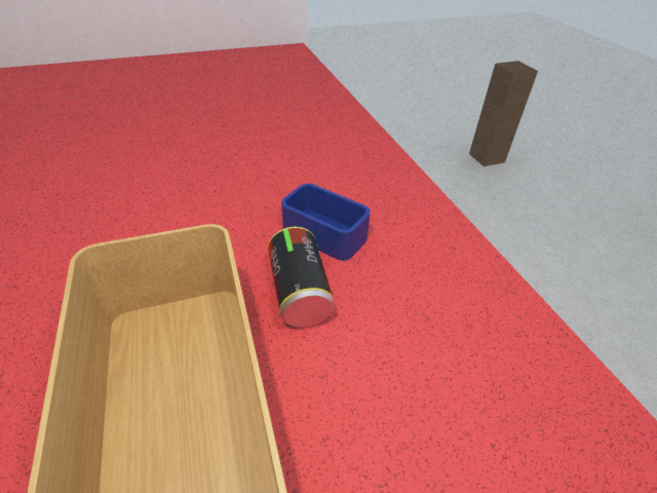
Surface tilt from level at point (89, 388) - 90°
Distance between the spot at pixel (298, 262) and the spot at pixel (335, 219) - 6.7 inches
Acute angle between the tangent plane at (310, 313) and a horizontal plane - 90°
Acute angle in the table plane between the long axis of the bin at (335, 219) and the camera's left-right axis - 34°
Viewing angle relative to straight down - 47°
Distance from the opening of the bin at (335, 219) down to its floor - 1.9 inches
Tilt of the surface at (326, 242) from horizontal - 90°
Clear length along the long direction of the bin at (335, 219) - 4.4 inches
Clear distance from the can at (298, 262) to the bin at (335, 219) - 0.7 inches
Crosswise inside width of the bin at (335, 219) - 2.4 inches
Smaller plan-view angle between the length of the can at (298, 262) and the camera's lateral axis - 77°
